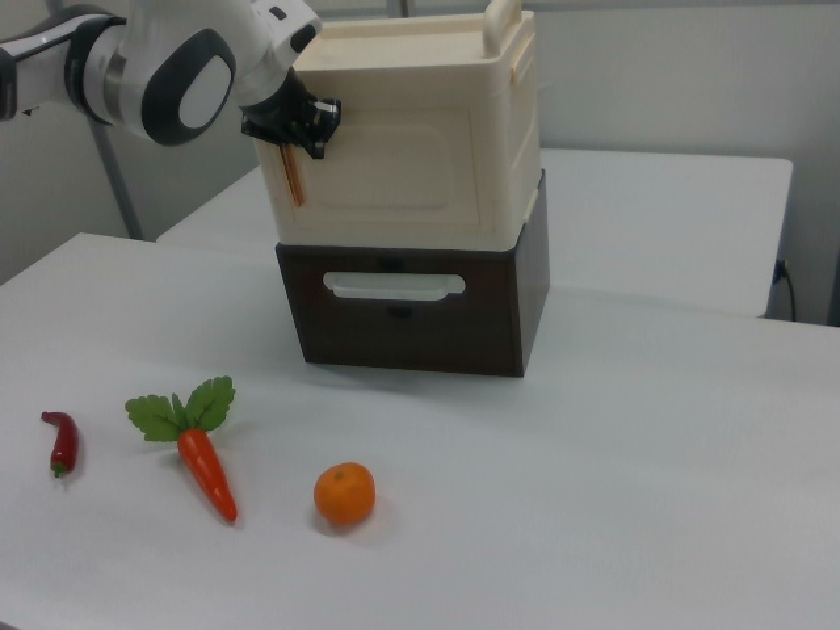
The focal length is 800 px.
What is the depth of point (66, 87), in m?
0.747
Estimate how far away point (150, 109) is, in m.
0.710
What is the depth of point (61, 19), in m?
0.749
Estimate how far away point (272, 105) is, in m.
0.863
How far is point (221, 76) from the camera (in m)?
0.739
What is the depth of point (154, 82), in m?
0.702
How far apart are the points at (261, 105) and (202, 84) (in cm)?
13.7
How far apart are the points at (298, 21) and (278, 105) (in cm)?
9.2
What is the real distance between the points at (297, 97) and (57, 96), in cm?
24.7
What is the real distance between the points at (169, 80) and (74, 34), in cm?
11.4
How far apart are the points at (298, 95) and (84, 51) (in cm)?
23.2
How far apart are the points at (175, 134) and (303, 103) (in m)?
0.200
